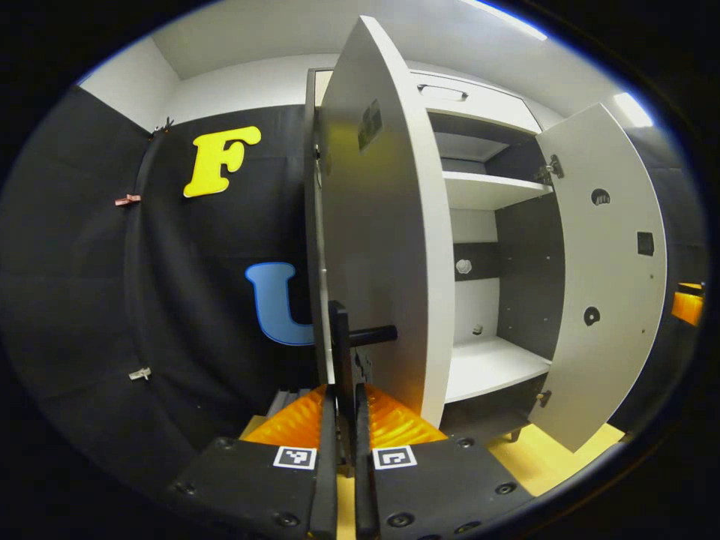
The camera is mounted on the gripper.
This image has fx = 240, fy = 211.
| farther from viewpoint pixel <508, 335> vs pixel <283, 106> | pixel <283, 106> |
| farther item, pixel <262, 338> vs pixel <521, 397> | pixel <262, 338> |
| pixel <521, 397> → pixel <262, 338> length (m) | 0.834 |
